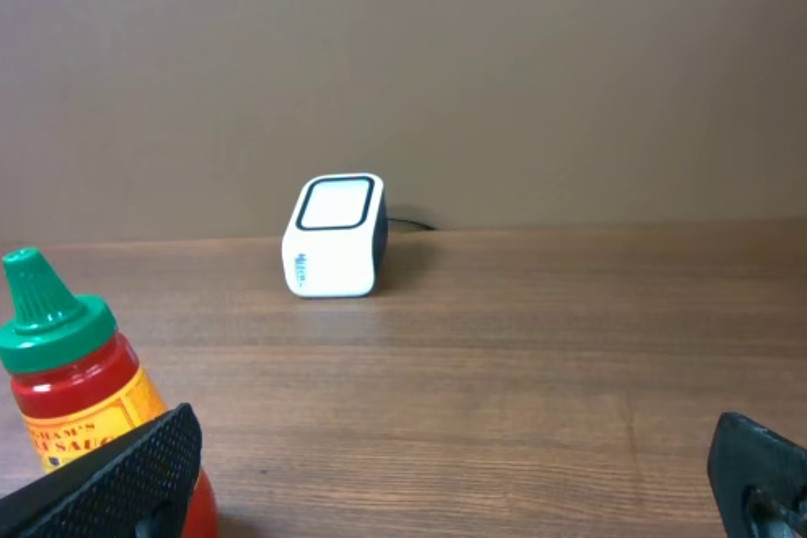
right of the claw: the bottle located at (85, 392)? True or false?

false

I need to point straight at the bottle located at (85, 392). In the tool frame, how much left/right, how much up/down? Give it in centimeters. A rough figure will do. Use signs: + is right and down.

[-15, 7]

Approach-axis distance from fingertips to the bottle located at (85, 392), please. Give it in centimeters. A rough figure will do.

9

